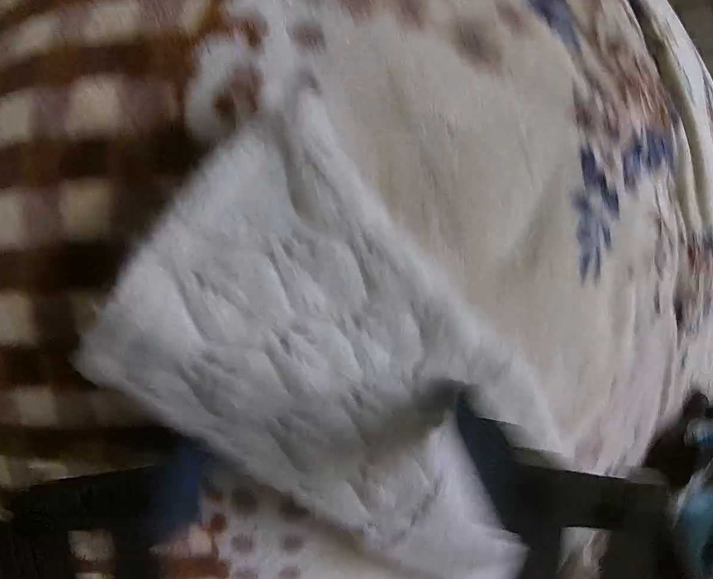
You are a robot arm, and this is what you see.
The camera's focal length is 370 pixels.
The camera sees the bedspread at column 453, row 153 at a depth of 10.2cm.
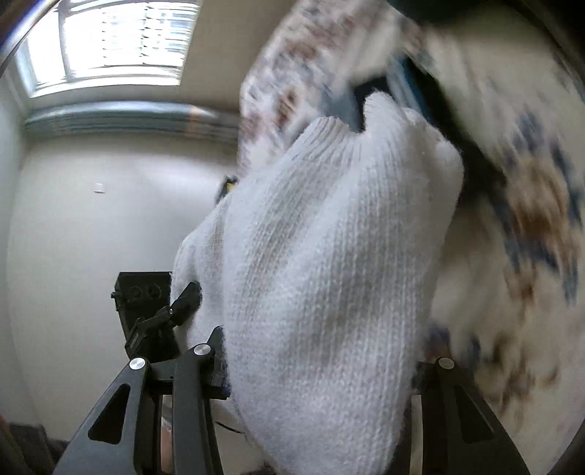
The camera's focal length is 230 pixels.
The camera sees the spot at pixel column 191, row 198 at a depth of 190.7cm.
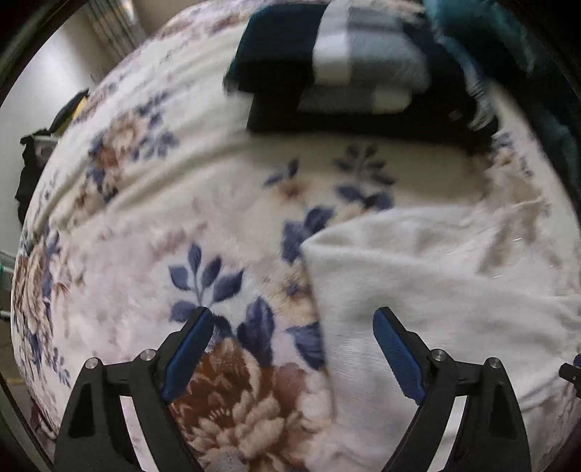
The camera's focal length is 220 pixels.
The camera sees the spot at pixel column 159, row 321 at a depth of 14.9cm.
